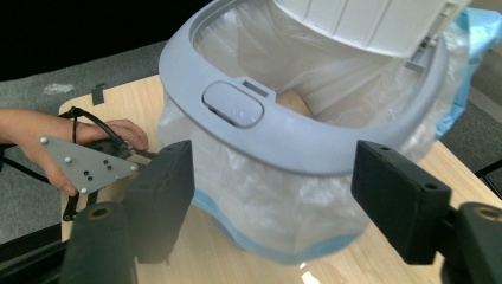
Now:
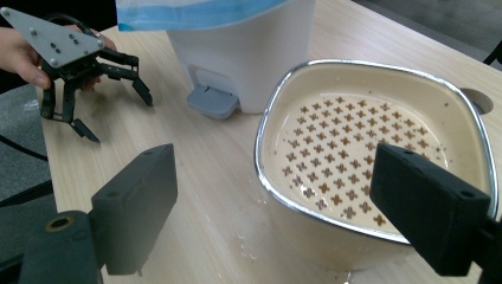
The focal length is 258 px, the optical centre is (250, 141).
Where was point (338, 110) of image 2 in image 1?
out of view
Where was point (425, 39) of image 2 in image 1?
[469, 175]
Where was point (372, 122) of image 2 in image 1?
out of view
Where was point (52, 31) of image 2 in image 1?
[88, 157]
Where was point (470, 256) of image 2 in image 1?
on the gripper
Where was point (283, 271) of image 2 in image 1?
out of view
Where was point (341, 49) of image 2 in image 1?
hidden
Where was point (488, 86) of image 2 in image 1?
out of view
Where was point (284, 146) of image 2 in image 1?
out of view
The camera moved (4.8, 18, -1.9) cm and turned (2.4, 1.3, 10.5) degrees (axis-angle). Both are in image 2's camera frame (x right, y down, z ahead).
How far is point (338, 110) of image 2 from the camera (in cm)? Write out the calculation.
Same point in image 1: out of view, so can't triangulate
Estimated depth ≈ 22.4 cm
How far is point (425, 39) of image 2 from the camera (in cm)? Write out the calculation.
Same point in image 1: (469, 175)
Lens distortion: small
Corrected for the turn = (469, 175) rotated by (-2.4, -1.3, -10.5) degrees = (463, 146)
Parallax in y = 146 − 39 = 107 px
Pixels from centre = 146 − 141 = 5 px
Depth = (focal length × move down − pixels from centre × move ahead) / parallax = (258 × 18 − 5 × (-1.9)) / 107 = (4644 − (-9.5)) / 107 = 4653.5 / 107 = 43.5 cm
